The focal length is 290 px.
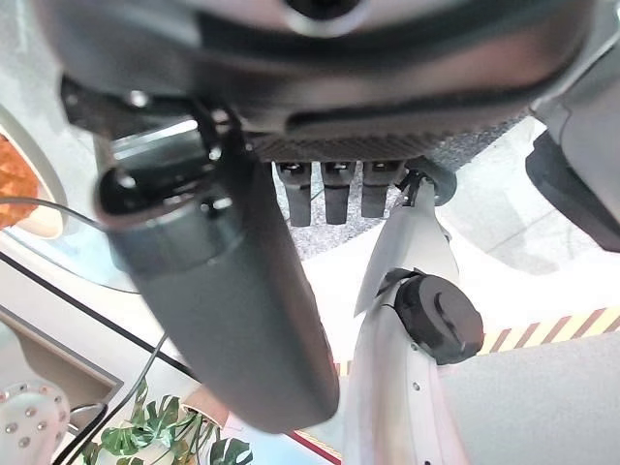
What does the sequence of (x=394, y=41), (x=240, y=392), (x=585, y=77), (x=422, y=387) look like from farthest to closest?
(x=422, y=387)
(x=585, y=77)
(x=240, y=392)
(x=394, y=41)

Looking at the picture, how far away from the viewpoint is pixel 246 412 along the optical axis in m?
0.08

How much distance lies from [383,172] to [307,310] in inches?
2.52

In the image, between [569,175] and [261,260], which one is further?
[569,175]

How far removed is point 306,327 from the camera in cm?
7.9

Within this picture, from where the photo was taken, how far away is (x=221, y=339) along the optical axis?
0.07 metres

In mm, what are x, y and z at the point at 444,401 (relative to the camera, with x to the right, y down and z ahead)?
(106, 122, 221)

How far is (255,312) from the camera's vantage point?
6.6 cm

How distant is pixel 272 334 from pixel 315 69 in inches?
2.23

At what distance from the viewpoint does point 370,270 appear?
343mm

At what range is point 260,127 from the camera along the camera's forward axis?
0.200 feet

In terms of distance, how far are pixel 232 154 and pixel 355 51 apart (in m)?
0.03

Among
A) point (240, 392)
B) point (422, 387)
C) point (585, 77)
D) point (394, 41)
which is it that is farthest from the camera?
point (422, 387)

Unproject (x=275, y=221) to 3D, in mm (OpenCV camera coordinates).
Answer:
(-7, -5, 67)

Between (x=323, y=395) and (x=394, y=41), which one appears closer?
(x=394, y=41)

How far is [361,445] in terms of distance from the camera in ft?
0.61

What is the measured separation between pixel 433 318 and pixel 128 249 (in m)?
0.25

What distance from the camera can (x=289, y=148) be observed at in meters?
0.07

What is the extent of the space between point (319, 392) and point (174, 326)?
49 millimetres

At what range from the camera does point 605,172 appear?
140 mm

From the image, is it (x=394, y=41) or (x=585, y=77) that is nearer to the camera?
(x=394, y=41)

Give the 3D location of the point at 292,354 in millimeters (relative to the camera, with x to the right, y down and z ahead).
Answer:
(-3, 29, 76)
